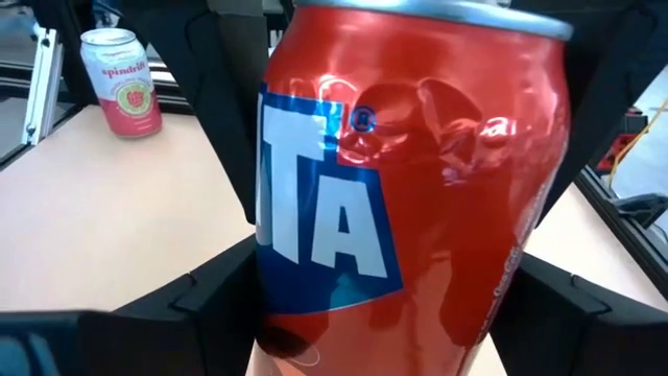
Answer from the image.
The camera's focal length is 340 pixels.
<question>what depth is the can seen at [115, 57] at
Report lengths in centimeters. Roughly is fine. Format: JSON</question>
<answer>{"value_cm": 39}</answer>
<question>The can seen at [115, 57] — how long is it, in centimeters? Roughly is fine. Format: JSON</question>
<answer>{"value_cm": 13}</answer>
